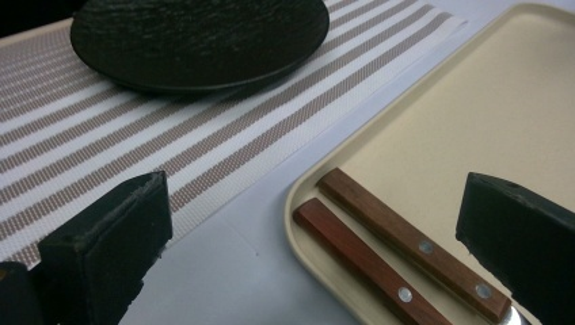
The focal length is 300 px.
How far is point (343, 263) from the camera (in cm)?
13.9
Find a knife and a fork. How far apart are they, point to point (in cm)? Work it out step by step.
Knife: at (369, 267), depth ≈ 13.4 cm
Fork: at (414, 243), depth ≈ 13.9 cm
Gap across the image ≈ 2.5 cm
Depth gap = 13.9 - 13.4 = 0.5 cm
Distance = √(gap across the image² + depth gap²) = √(2.5² + 0.5²) = 2.5 cm
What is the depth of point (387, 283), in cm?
13.0
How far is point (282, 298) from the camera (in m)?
0.136
